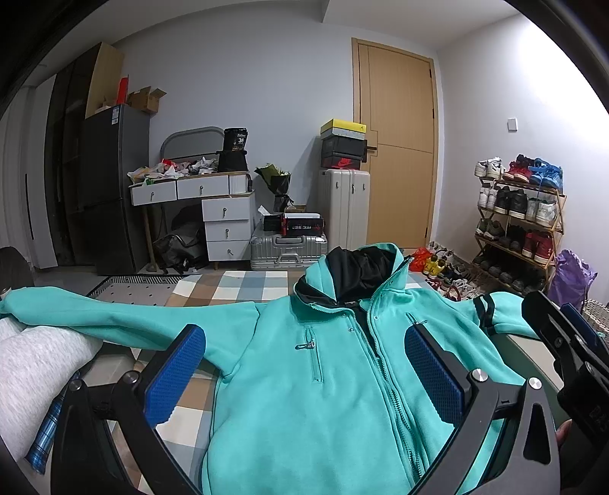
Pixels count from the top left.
what is distance of the door near (x=396, y=152) to the camera
(Unit: feet) Leave out the unit.
6.5
Estimate depth: the spot at pixel (x=154, y=217). (Unit: feet) Leave out the unit.
5.9
Please compute the straight-line distance between the door near (x=396, y=152) and the spot at pixel (x=157, y=222). (Unit: feet) Leave out the unit.
7.7
So which is further, the spot at pixel (x=276, y=107) or the spot at pixel (x=441, y=236)?
spot at pixel (x=441, y=236)
